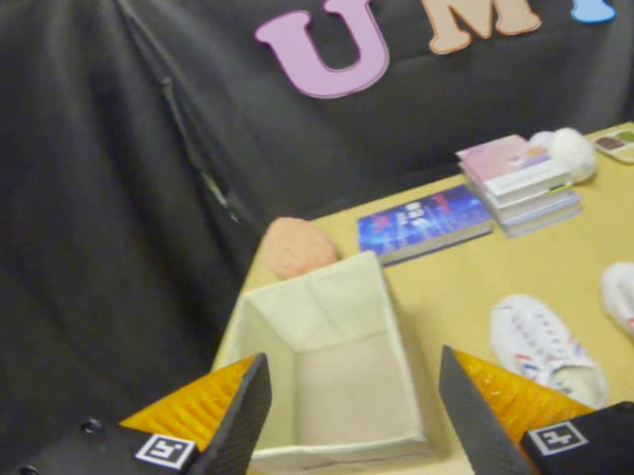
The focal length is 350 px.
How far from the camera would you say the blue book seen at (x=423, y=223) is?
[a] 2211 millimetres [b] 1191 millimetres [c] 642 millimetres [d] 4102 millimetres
[c] 642 millimetres

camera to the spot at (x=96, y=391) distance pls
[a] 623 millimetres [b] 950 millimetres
[a] 623 millimetres

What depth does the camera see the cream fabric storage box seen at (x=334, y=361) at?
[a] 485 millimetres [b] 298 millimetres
[a] 485 millimetres

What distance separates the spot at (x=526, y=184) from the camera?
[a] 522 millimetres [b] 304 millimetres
[a] 522 millimetres

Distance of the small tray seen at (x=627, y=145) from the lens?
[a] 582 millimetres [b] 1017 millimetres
[a] 582 millimetres

